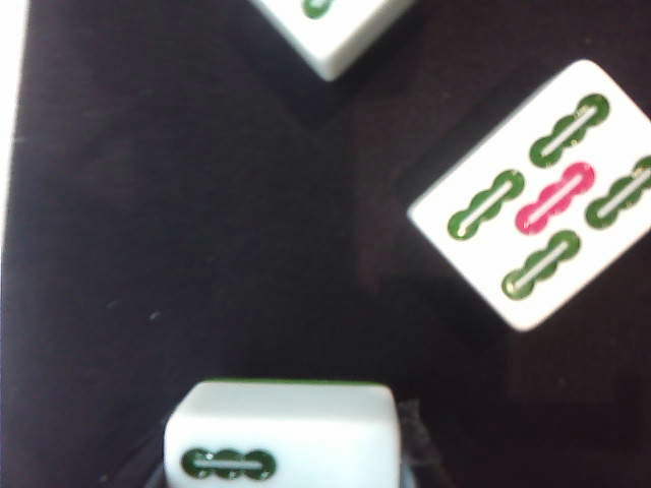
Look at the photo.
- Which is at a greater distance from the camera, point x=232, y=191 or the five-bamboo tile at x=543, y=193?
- Point x=232, y=191, it's more distant.
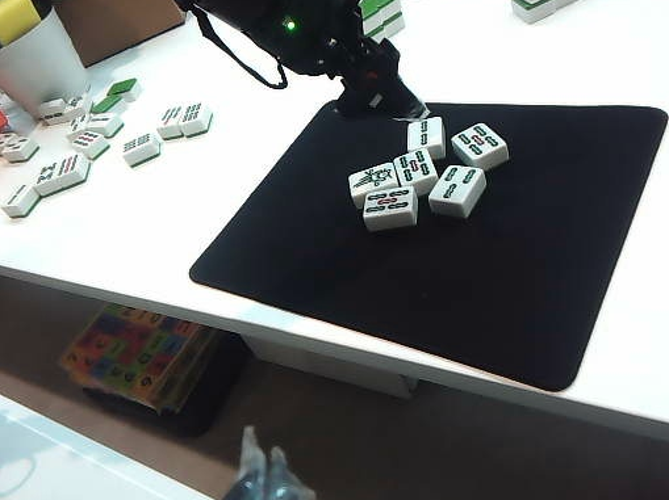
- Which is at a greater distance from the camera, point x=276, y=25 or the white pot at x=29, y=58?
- The white pot at x=29, y=58, it's more distant.
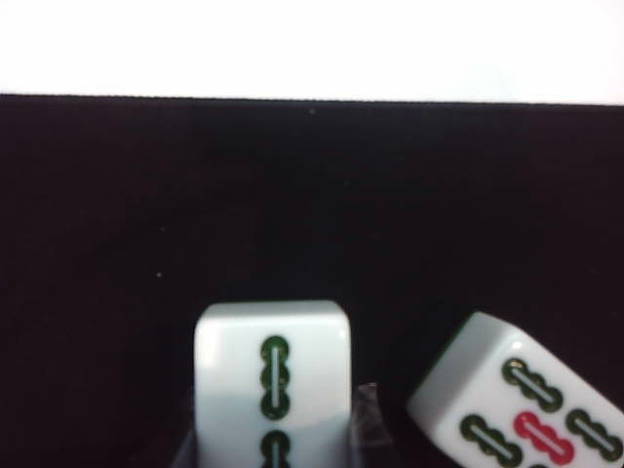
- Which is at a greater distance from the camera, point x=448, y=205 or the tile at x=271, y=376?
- Point x=448, y=205, it's more distant.
